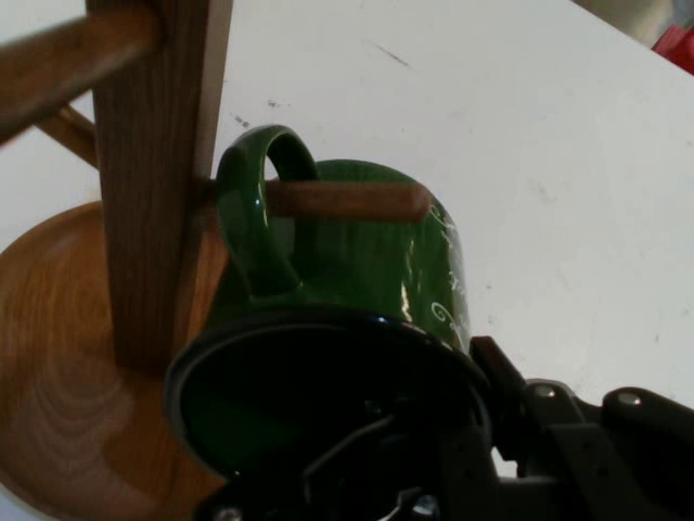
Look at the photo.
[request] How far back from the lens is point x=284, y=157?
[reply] It's about 16.4 cm away.
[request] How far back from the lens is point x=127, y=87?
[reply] It's about 14.0 cm away.
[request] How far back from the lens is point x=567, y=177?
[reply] It's about 43.7 cm away.
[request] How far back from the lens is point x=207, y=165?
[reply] It's about 17.6 cm away.
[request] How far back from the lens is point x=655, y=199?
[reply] It's about 44.9 cm away.
